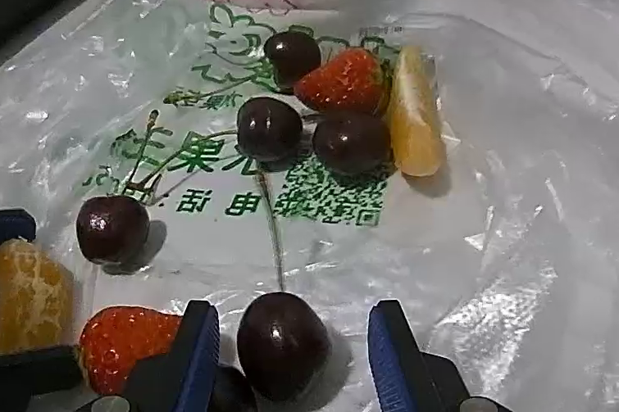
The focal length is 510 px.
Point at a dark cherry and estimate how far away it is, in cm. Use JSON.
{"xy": [283, 346], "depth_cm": 12.1}
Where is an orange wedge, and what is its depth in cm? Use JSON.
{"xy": [415, 124], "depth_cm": 17.7}
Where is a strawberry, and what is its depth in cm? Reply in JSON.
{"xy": [119, 338], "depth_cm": 12.8}
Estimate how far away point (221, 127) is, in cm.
23.5
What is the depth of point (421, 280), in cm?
15.4
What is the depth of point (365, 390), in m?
0.131
